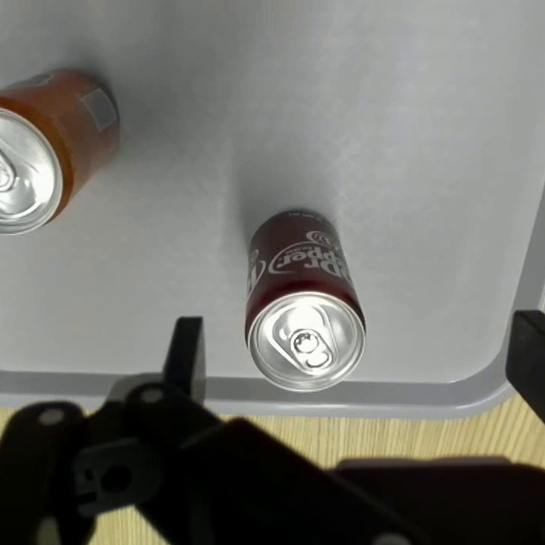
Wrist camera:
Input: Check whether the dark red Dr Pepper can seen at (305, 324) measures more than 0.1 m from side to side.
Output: No.
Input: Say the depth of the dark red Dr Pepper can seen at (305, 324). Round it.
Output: 0.24 m.
